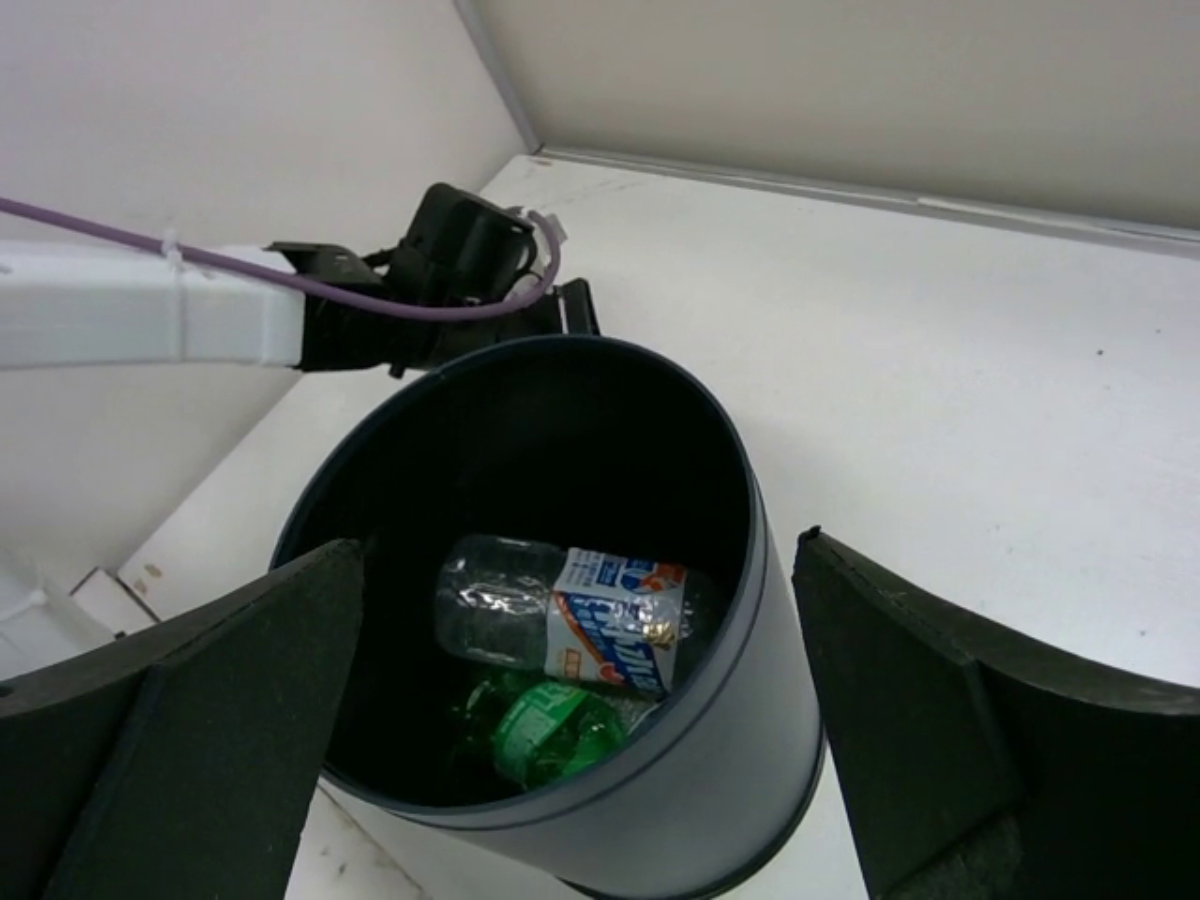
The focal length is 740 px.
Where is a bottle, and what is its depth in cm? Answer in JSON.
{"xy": [522, 604], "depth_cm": 39.8}
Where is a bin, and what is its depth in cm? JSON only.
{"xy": [569, 441], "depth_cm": 41.5}
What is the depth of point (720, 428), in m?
0.306
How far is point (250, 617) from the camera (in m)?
0.102
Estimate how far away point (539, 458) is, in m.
0.423
